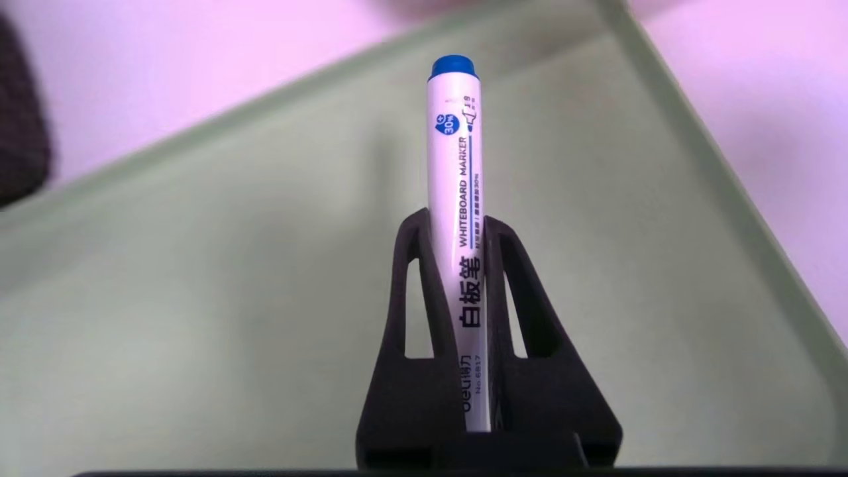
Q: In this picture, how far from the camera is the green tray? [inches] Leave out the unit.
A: 8.5
